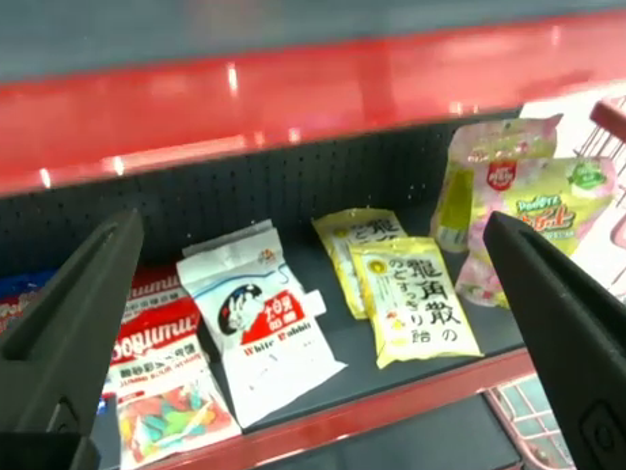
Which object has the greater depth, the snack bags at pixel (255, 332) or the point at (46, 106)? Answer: The snack bags at pixel (255, 332) is further.
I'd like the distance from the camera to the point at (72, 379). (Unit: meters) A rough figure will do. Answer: It's 0.08 meters away.
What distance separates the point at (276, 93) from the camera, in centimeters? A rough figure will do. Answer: It's about 20 centimeters away.
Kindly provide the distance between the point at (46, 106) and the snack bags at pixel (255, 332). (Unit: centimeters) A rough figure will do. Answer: Just about 40 centimeters.
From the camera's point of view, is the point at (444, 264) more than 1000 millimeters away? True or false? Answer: false
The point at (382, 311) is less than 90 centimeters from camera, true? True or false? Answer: true
